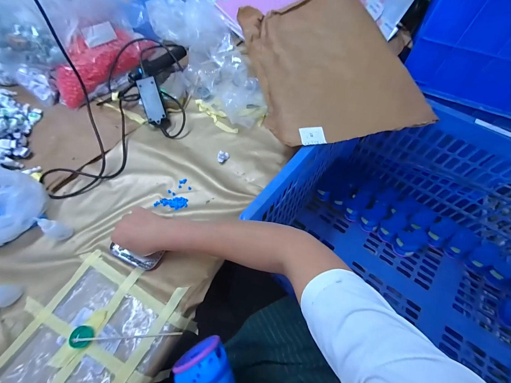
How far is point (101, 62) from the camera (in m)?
0.637
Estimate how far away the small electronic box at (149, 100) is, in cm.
62.0
